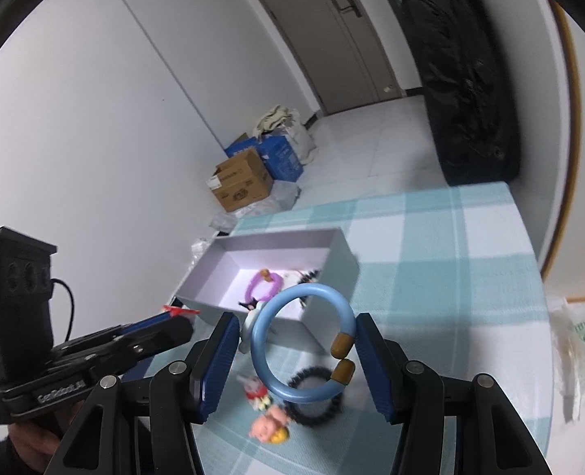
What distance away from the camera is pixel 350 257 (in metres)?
0.233

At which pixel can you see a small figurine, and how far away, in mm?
(254, 389), 189 mm

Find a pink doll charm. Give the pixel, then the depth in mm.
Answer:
(273,422), 153 mm

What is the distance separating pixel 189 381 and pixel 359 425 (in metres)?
0.139

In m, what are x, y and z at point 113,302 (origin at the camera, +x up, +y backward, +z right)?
(-0.259, -0.838, -0.760)

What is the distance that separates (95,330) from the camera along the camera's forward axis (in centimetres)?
74.1

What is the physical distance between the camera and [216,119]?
135.2 cm

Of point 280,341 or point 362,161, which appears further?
point 362,161

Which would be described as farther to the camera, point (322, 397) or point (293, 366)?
point (293, 366)

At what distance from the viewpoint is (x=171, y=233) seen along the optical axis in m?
1.107

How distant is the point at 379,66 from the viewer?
1.815m

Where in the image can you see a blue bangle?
(304, 344)

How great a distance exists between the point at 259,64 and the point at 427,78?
189.8 cm

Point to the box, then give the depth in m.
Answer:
(332, 263), 0.202 m

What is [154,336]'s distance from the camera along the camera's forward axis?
0.123m

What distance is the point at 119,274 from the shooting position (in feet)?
2.875

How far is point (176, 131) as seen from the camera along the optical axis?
112.4 cm

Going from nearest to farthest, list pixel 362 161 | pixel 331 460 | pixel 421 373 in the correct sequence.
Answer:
1. pixel 421 373
2. pixel 331 460
3. pixel 362 161

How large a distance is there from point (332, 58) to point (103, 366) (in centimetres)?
258.8

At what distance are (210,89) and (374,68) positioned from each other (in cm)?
151.2

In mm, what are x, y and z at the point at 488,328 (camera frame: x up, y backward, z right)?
(-67, -139, 150)

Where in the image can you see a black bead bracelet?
(317, 419)
